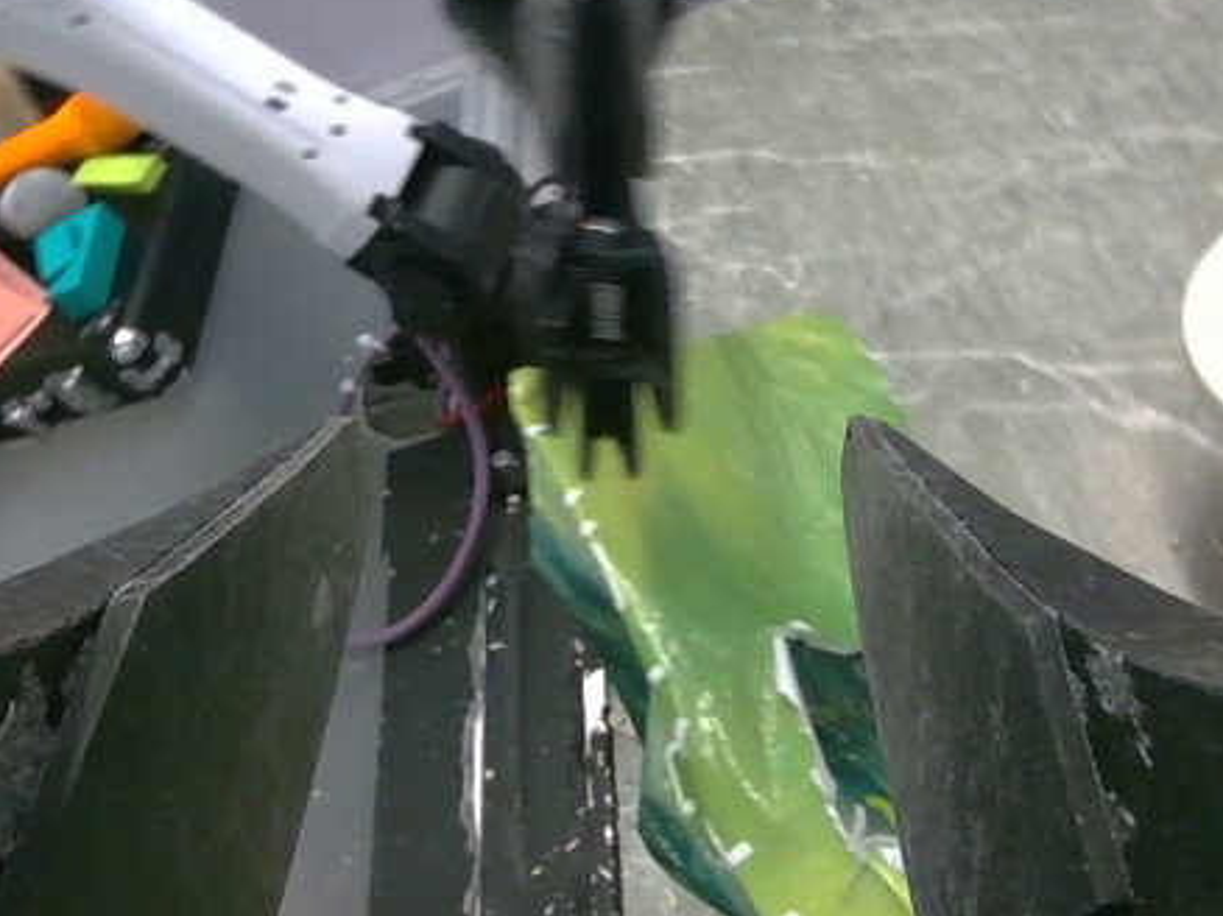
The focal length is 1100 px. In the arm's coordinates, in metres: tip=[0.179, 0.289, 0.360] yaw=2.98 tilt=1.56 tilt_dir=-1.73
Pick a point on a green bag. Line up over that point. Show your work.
Green bag: at (705, 568)
Where the gripper would land: (843, 766)
Offset right in the picture ≈ -0.035 m
Offset up in the picture ≈ 0.061 m
Picture right, in the arm's axes = (cos(yaw), sin(yaw)) = (cos(2.98), sin(2.98)) = (-0.987, 0.161)
Picture up, in the arm's axes = (-sin(yaw), cos(yaw)) = (-0.161, -0.987)
Move = offset right × picture right + offset up × picture up = -0.035 × (-0.987, 0.161) + 0.061 × (-0.161, -0.987) = (0.025, -0.066) m
New position = tip + move = (0.179, 0.289) + (0.025, -0.066) = (0.204, 0.223) m
Distance to move = √(0.025² + (-0.066)²) = 0.071 m
Lined up before moving (within 0.02 m)? 0.071 ≥ 0.02, so no
